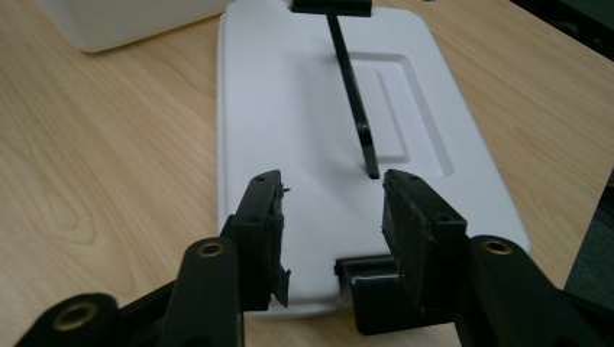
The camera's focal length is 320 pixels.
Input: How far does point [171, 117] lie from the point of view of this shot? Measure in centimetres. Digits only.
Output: 21.7
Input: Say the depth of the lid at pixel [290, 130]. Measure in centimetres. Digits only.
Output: 19.4
